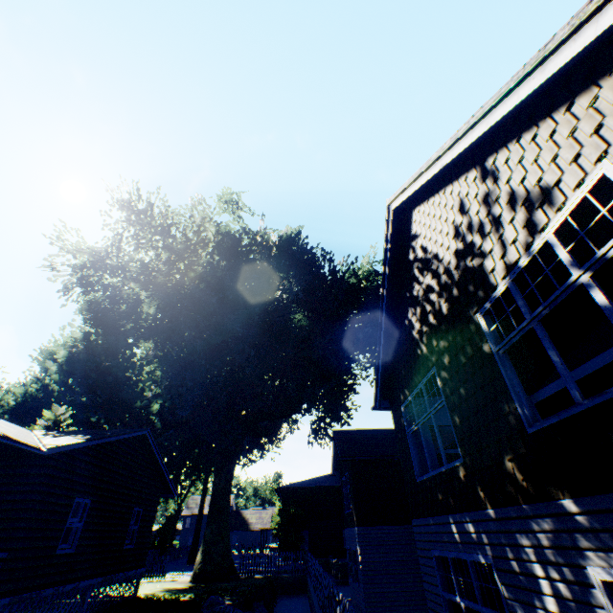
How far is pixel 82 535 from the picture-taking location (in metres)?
11.5

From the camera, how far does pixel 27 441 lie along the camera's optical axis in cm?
894

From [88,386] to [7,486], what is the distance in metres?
8.68

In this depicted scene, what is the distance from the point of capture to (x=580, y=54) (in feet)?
10.4

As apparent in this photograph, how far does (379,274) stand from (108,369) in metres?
24.3

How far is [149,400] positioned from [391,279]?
2127 cm

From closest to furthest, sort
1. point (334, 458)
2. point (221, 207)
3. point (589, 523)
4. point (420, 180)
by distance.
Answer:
point (589, 523), point (420, 180), point (334, 458), point (221, 207)

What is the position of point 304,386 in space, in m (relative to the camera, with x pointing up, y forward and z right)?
(-7.34, 28.14, -0.22)

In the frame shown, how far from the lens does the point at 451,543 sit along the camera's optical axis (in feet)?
21.4

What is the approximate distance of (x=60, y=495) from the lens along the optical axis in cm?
1039

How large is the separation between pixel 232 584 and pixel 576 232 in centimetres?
2432

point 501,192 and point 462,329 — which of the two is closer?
point 501,192

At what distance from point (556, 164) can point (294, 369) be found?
23.8m

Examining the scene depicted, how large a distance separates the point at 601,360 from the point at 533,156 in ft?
24.3

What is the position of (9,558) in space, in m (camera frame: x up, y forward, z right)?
(-7.00, 8.50, -8.25)

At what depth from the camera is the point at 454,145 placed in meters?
5.53

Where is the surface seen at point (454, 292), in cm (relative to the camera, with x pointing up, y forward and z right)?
(29, 637, 307)

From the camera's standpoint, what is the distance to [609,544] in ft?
10.6

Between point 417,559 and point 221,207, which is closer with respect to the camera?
point 417,559

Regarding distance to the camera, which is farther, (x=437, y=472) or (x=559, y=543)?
(x=437, y=472)

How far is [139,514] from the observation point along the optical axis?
620 inches

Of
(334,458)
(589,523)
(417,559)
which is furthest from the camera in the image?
(334,458)

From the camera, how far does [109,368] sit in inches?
789
